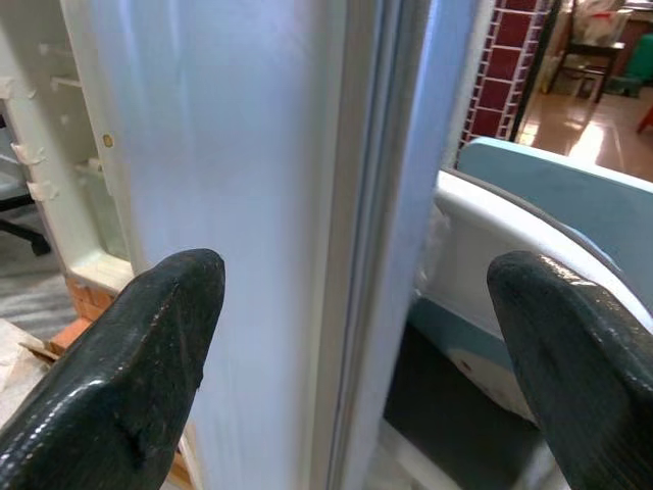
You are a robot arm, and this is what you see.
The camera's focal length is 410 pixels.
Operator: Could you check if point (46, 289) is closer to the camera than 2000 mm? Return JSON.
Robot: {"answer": true}
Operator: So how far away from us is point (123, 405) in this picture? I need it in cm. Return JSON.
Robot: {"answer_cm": 5.7}
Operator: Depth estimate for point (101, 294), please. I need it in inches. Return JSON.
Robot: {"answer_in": 38.2}
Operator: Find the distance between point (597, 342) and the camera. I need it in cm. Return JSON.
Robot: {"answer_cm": 6.4}
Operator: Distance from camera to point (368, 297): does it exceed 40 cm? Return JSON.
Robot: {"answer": false}
